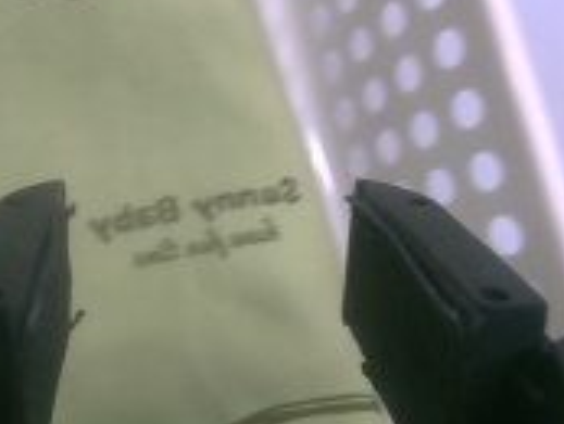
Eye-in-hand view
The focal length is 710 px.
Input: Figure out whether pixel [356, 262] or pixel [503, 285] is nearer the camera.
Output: Pixel [503, 285]
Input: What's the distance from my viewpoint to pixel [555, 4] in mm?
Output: 262 millimetres
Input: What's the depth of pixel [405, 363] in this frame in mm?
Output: 90 millimetres
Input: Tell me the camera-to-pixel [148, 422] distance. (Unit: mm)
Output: 157 millimetres
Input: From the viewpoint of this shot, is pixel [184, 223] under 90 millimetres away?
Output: No
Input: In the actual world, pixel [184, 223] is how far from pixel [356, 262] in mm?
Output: 71 millimetres
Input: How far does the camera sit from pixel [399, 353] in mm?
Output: 92 millimetres
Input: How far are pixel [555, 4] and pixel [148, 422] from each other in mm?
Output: 200 millimetres
